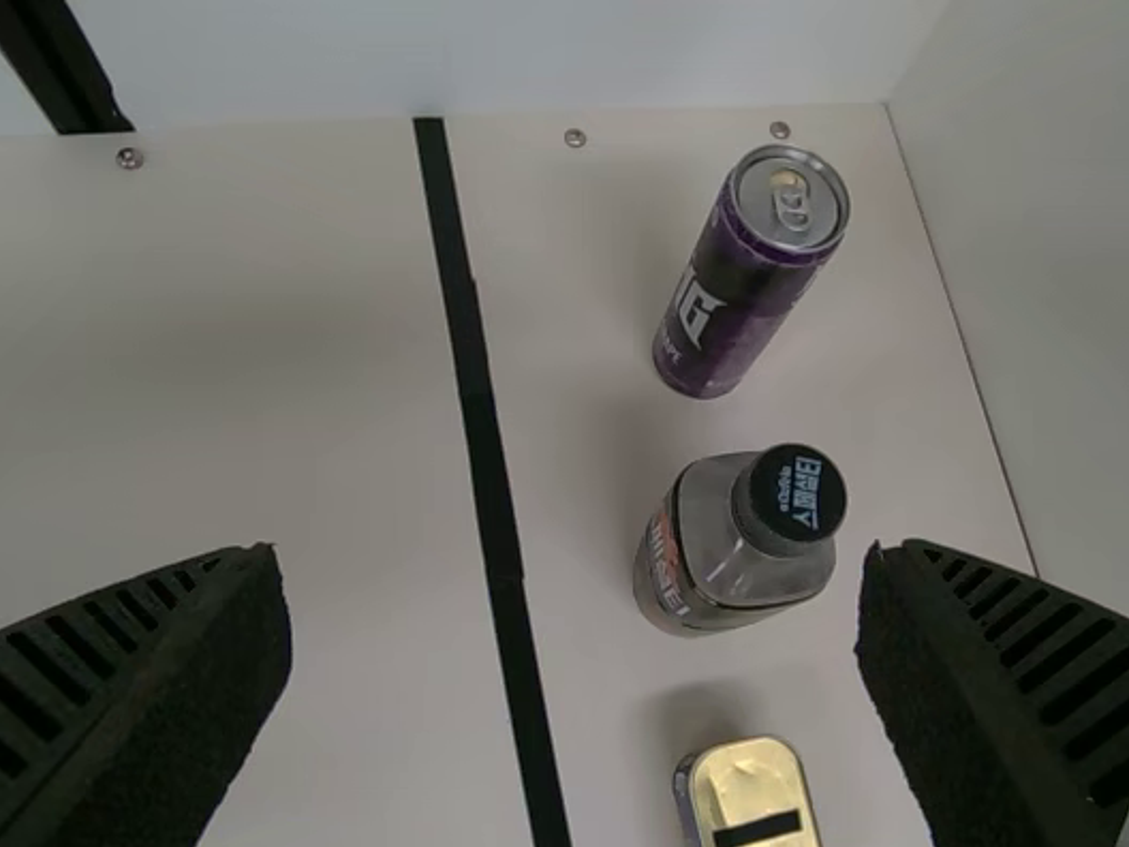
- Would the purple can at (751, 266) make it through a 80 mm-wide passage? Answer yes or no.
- yes
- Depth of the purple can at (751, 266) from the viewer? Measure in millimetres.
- 364 mm
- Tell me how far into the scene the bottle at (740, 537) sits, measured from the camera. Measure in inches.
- 12.7 in
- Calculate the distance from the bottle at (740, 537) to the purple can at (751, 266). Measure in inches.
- 4.9 in
